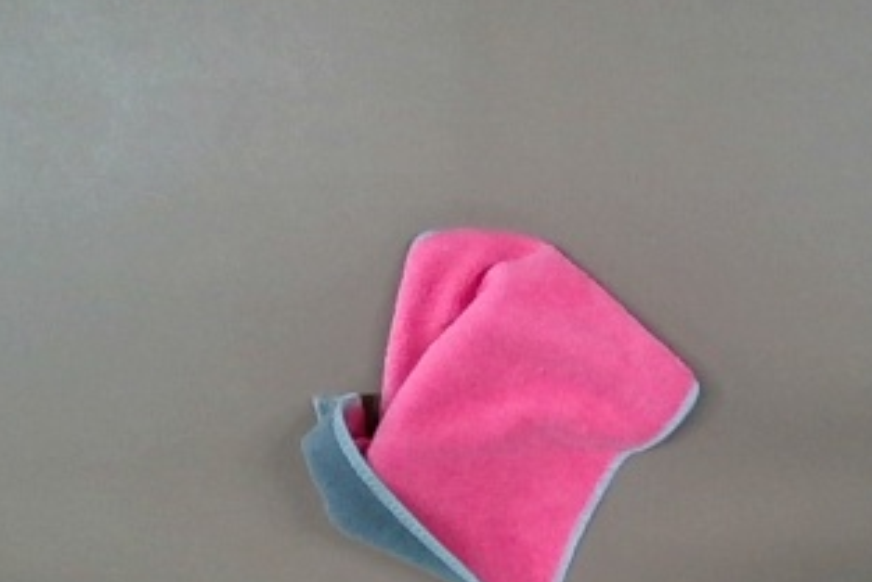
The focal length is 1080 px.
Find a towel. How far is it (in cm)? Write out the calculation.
Pixel: (522, 382)
Opposite edges: (407, 561), (584, 271)
Span in the image = √((584 - 407)² + (561 - 271)²) = 340 px
True span ≈ 16.8 cm
Distance = focal length · true span / span in the image = 1080 · 16.8 / 340 = 53.4 cm
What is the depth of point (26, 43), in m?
0.523
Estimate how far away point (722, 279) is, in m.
0.542
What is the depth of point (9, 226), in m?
0.542
